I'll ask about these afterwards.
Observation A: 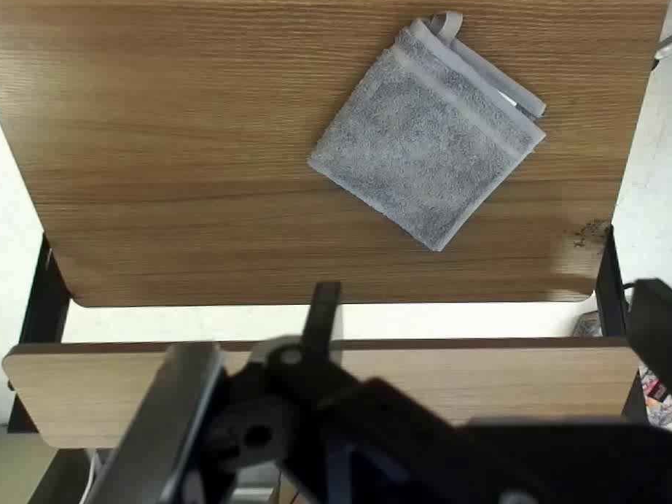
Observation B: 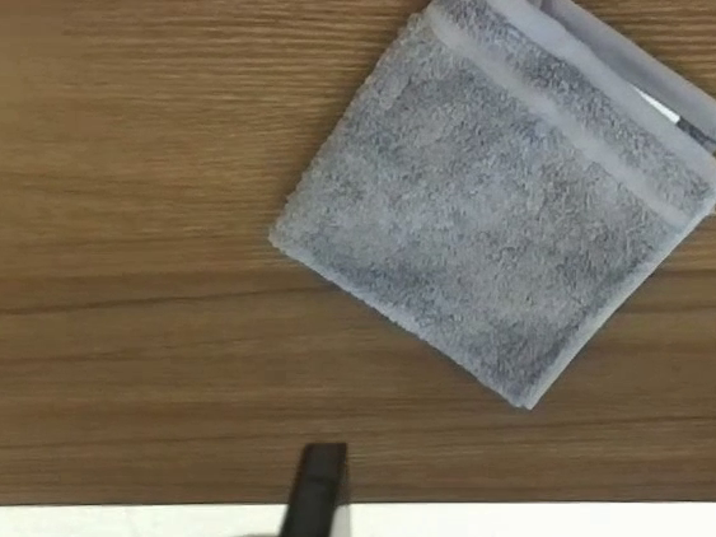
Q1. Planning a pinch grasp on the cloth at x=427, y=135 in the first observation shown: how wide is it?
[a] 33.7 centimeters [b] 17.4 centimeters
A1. b

